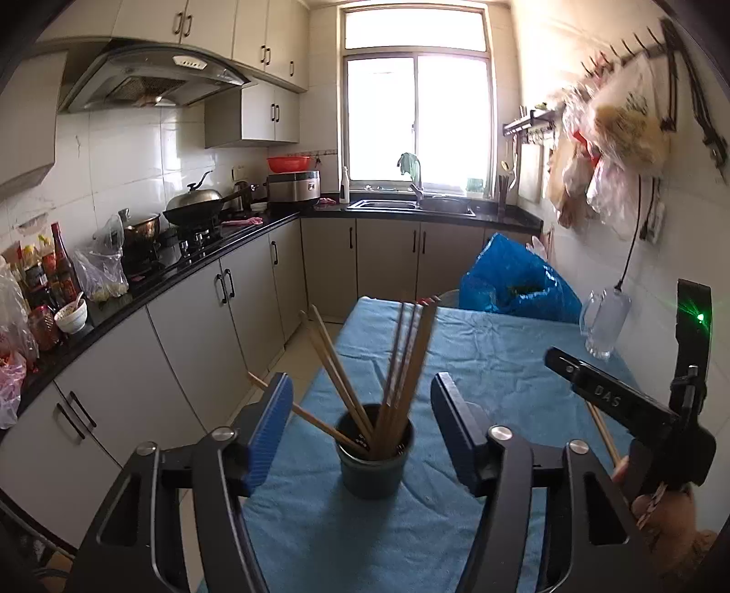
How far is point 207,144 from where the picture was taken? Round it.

1.3 m

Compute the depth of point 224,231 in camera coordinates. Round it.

1.2 m

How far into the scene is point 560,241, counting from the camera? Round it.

1.1 m

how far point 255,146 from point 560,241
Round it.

2.0 m

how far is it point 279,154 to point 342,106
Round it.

0.6 m

